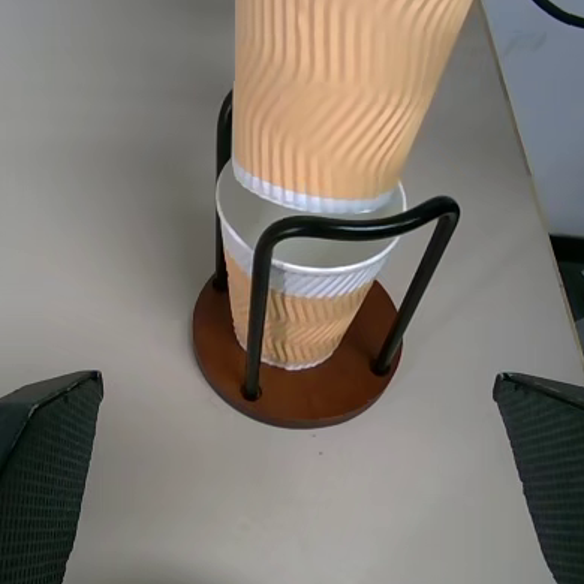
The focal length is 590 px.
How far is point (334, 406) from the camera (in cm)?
27.2
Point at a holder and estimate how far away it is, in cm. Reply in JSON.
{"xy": [322, 396], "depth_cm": 27.4}
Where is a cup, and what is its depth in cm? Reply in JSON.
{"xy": [340, 63], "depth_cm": 15.6}
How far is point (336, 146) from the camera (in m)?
0.18
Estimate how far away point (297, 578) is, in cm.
24.3
